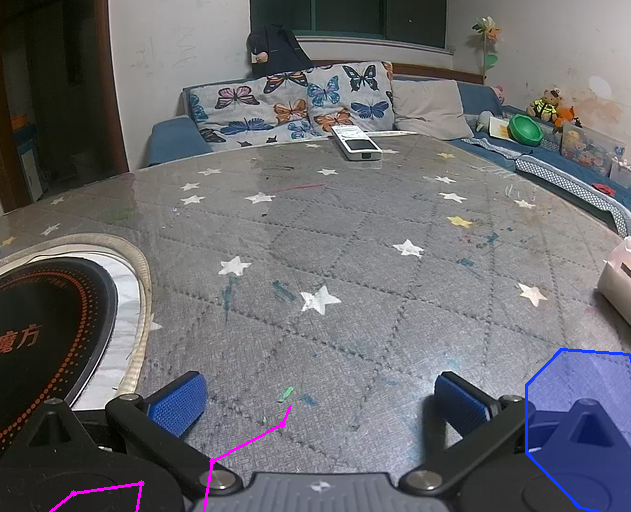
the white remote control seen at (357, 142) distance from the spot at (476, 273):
303 mm
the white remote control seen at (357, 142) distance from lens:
469 mm
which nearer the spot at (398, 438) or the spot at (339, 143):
the spot at (398, 438)
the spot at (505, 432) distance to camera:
64 mm
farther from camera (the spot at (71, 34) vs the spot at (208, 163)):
the spot at (71, 34)
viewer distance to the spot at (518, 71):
2410 mm
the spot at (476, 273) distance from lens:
222 mm
